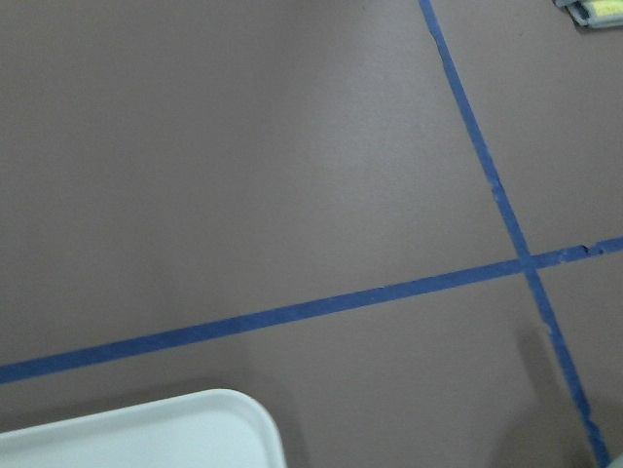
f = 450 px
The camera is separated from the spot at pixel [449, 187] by 326 millimeters.
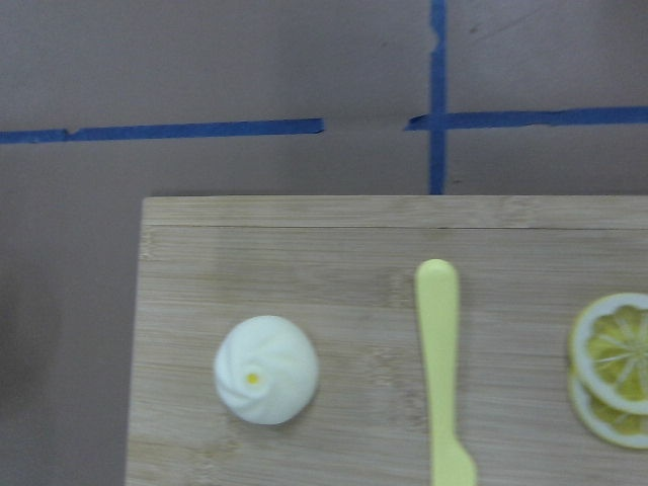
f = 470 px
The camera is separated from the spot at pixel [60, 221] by 340 millimeters.
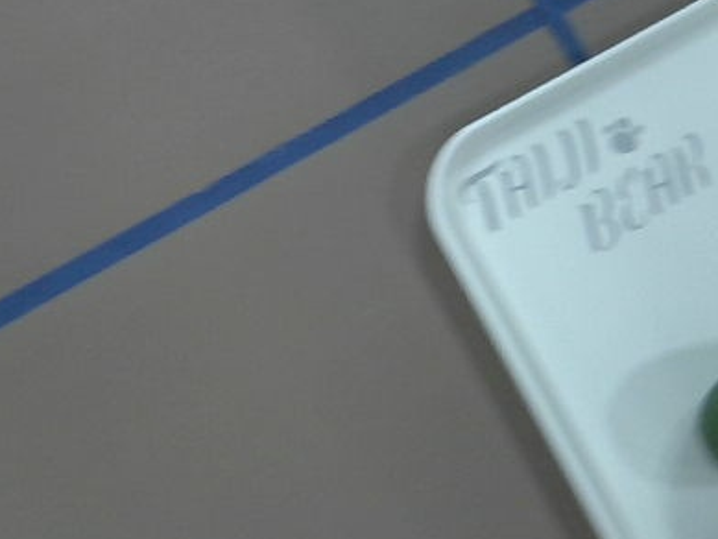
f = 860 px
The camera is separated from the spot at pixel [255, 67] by 349 millimeters.
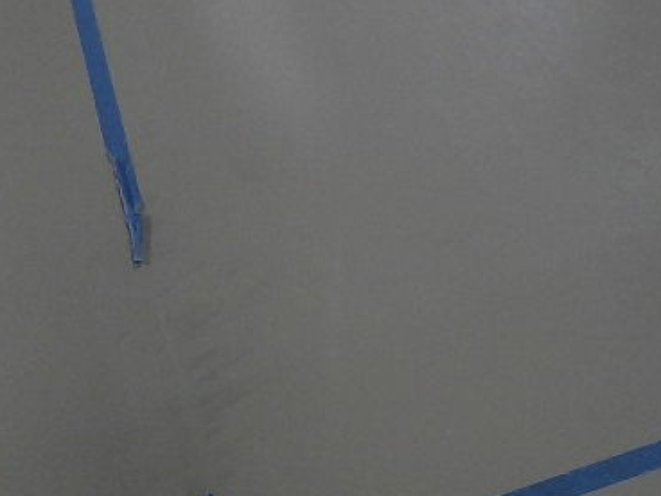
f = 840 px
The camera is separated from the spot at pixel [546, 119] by 380 millimeters.
